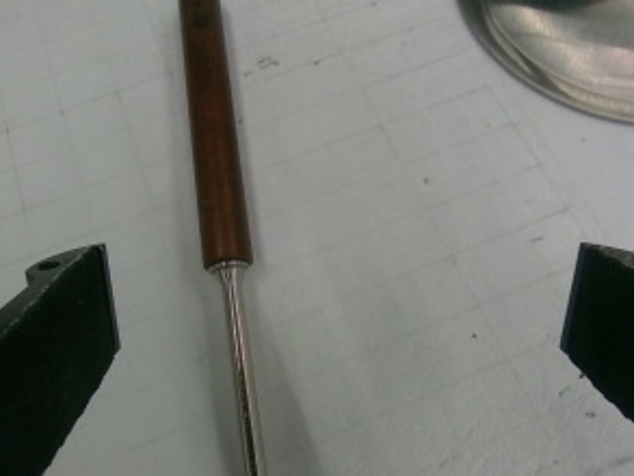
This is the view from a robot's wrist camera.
Of the spot at pixel (440, 50) and the spot at pixel (373, 368), the lower depth value goes to the spot at pixel (373, 368).
In this image, the depth of the wooden handle seen at (213, 135) is roughly 0.17 m.
The camera is separated from the spot at pixel (174, 457) by 0.15 m.
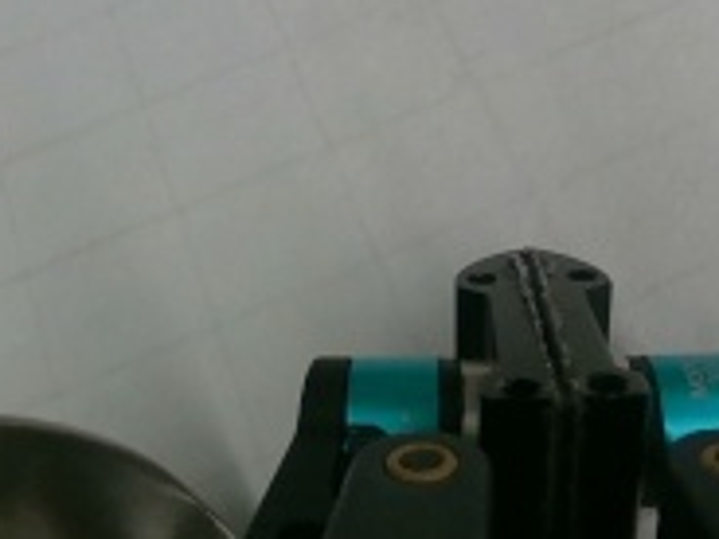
Of the spot at pixel (349, 533) and the spot at pixel (1, 68), the lower depth value goes to the spot at pixel (349, 533).
In this image, the depth of the spot at pixel (341, 25) is roughly 0.14 m.
The camera is separated from the spot at pixel (521, 216) by 0.12 m.
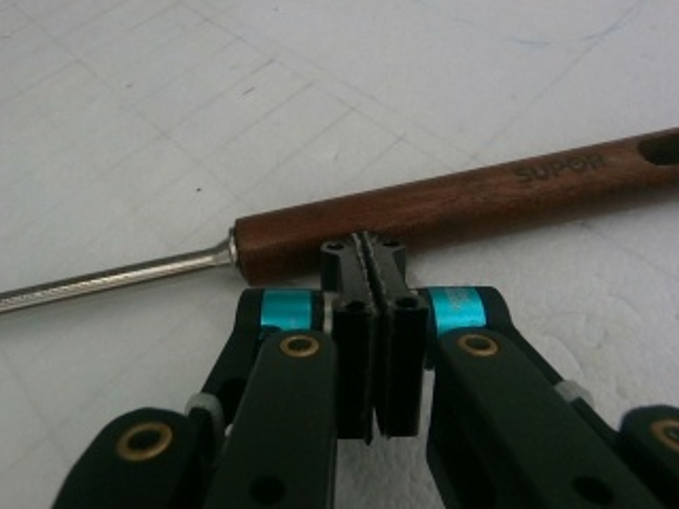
Of the spot at pixel (187, 162) and the wooden handle seen at (489, 200), the lower depth value goes to the wooden handle seen at (489, 200).
In this image, the depth of the spot at pixel (194, 39) is roughly 0.17 m.
The camera is separated from the spot at pixel (542, 37) by 0.16 m.
